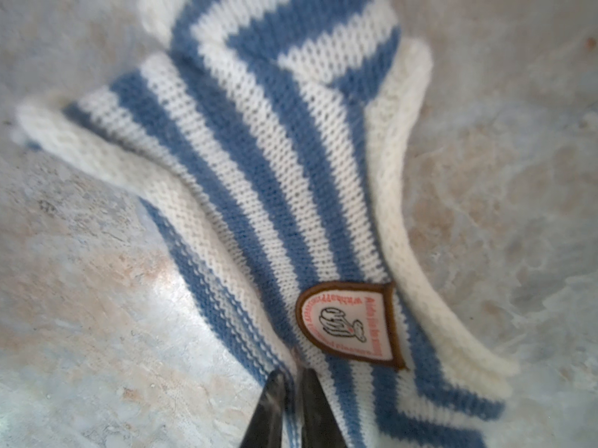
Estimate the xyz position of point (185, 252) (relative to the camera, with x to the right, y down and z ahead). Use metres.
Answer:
(-0.039, 0.009, 0.084)

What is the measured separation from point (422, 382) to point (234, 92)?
0.325ft

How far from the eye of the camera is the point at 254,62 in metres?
0.064

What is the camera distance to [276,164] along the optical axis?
0.235 feet

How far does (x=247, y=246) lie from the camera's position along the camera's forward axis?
86 millimetres

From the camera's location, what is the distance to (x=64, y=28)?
8.2cm

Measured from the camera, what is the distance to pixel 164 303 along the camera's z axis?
10.1cm

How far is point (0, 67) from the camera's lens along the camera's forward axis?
0.273ft

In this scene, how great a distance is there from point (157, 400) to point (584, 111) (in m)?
0.194

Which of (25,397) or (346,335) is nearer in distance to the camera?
(346,335)

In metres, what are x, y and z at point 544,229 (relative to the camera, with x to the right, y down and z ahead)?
(0.089, 0.002, 0.096)

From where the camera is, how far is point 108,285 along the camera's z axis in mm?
99

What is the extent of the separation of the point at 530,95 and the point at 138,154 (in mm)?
120

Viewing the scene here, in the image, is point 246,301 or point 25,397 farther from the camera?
point 25,397

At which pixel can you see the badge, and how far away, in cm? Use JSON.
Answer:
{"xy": [349, 324], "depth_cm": 8.4}

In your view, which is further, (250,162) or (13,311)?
(13,311)

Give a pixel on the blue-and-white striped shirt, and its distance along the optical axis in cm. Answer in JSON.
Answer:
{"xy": [252, 155], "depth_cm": 7.1}

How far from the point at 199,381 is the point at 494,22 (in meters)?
0.163

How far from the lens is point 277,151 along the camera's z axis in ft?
0.230
